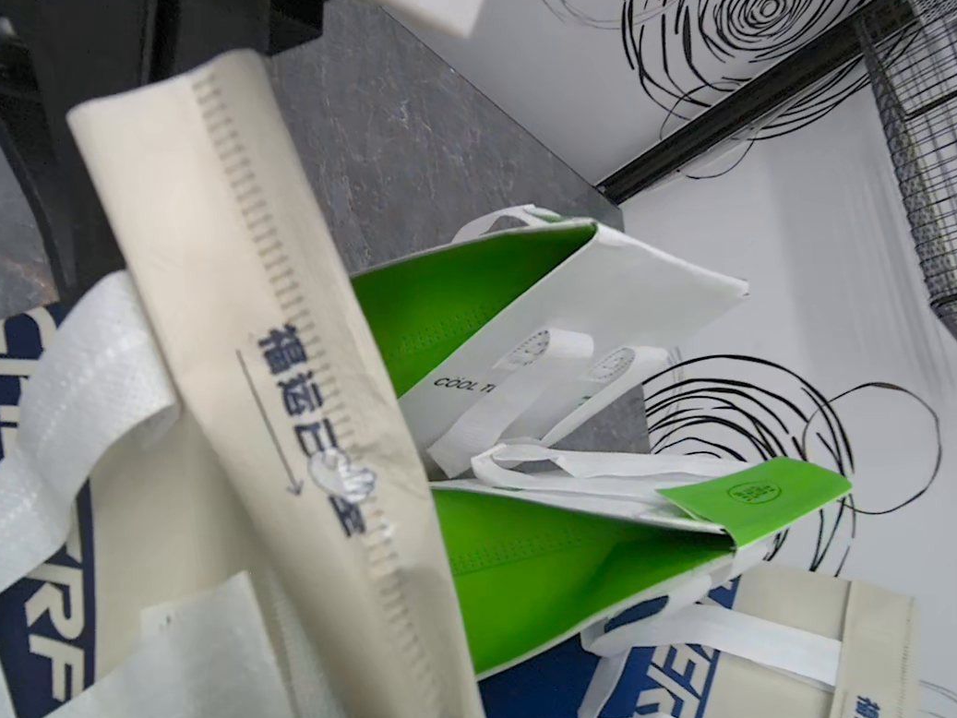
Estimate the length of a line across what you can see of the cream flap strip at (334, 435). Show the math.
Physical span ≈ 2.8 cm
Opposite edges: (228, 477), (398, 410)
Span in pixels = √((398 − 228)² + (477 − 410)²) = 183 px
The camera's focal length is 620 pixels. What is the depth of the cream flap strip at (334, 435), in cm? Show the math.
Distance from the camera = focal length × physical span ÷ span in pixels = 620 × 2.8 ÷ 183 = 9.5 cm
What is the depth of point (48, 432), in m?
0.114
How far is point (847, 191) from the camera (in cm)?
68.7
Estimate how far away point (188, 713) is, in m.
0.109
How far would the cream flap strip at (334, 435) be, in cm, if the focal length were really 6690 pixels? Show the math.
Distance from the camera = focal length × physical span ÷ span in pixels = 6690 × 2.8 ÷ 183 = 102.4 cm
